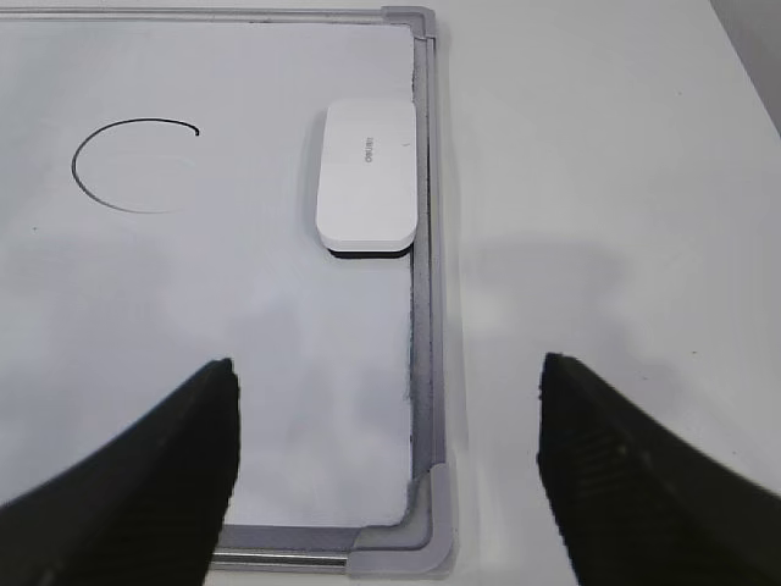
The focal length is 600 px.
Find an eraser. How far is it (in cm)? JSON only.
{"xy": [366, 176], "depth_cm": 37.4}
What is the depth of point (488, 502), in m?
0.297
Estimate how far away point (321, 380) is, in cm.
32.5
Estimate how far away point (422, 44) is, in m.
0.508
